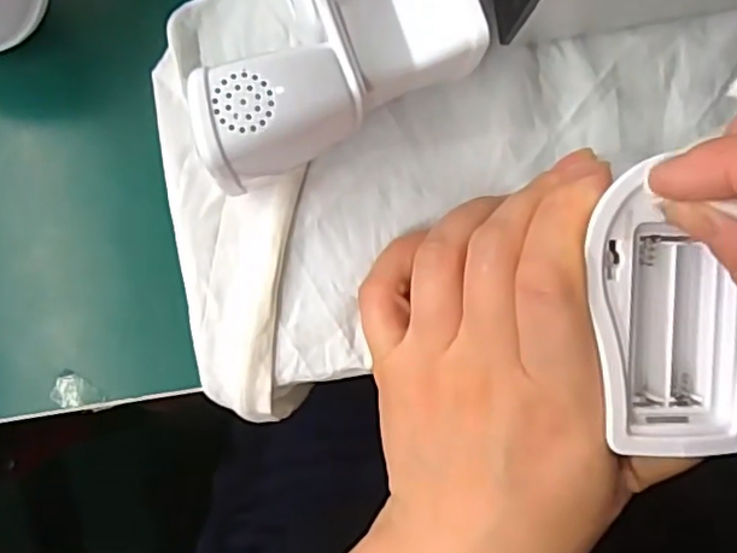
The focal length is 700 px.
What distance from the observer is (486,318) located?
0.739 ft

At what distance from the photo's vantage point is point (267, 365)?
26.6 cm

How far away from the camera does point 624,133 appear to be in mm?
268

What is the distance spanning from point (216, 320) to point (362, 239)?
6.4 centimetres

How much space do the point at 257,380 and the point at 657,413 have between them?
137 mm

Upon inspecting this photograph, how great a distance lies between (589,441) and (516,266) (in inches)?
2.23

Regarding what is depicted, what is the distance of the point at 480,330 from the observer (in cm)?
22.7

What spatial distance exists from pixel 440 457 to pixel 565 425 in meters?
0.043

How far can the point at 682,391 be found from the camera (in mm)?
233

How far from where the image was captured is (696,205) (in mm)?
198

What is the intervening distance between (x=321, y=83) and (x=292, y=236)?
7.4 cm

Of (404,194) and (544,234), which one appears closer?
(544,234)

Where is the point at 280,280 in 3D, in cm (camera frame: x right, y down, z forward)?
(-3.4, 0.1, 26.6)

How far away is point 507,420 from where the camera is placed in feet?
0.736

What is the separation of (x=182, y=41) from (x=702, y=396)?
21.7cm

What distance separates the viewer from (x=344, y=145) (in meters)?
0.270

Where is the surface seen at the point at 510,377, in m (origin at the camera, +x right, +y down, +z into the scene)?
(0.043, 0.031, 0.223)

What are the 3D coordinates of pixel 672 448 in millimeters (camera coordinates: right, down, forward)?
(90, 51, 222)

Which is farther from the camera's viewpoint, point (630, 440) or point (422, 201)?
point (422, 201)

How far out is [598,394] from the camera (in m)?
0.218

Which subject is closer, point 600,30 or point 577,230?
point 577,230
